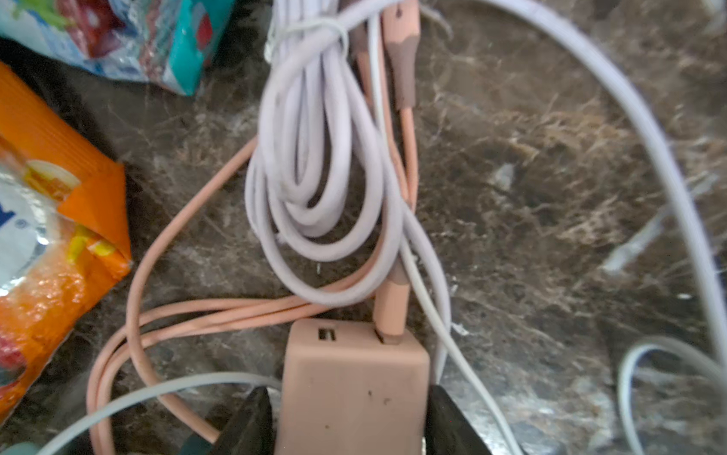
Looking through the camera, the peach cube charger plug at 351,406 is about 7.3 cm away.
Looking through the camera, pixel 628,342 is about 10.1 cm away.
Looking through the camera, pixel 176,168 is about 9.8 cm away.
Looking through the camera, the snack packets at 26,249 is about 7.4 cm away.
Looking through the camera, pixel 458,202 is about 9.9 cm away.
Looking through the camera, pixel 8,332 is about 7.6 cm away.
